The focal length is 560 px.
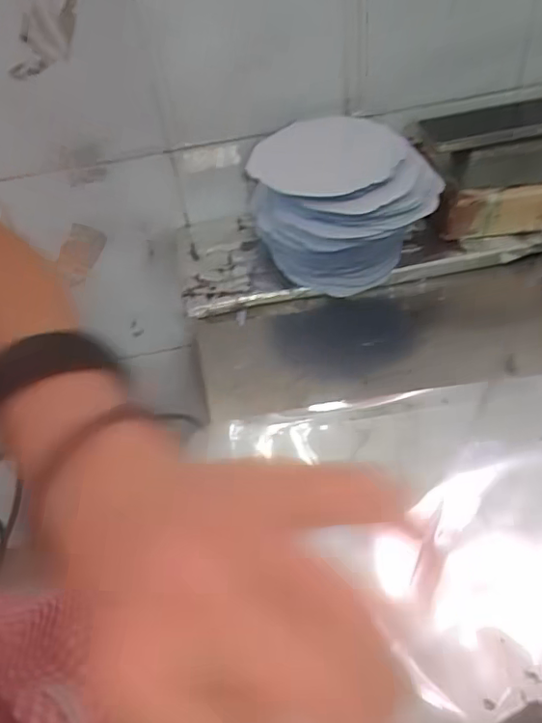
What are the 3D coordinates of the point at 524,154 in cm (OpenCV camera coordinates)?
(24.8, -20.3, 55.2)

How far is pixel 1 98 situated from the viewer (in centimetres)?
54.0

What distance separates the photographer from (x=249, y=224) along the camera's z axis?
661 millimetres

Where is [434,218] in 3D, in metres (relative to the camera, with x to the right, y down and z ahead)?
(0.172, -0.151, 0.594)

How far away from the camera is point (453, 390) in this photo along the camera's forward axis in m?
0.496

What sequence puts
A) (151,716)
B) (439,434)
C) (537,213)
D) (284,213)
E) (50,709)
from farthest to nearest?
(537,213), (284,213), (439,434), (50,709), (151,716)

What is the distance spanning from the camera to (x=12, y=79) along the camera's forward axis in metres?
0.529

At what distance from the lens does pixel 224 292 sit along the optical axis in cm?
60.2

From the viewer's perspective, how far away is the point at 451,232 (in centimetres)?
60.0

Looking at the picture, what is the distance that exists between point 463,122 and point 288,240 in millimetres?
246

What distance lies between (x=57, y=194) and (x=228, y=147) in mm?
195

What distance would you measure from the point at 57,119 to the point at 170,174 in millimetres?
125

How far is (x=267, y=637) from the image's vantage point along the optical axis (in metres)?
0.129

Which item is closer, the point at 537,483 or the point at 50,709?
the point at 50,709

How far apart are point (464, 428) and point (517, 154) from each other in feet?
0.930

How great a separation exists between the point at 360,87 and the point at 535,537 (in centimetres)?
69.5

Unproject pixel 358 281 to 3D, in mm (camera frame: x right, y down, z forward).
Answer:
(93, -84, 597)

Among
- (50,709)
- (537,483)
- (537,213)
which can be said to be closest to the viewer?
(50,709)

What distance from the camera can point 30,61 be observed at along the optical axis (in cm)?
51.5

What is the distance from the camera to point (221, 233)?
2.179 feet

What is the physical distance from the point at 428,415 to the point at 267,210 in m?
0.241

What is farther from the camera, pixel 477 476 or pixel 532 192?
pixel 532 192

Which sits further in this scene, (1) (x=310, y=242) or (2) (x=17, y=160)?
(2) (x=17, y=160)
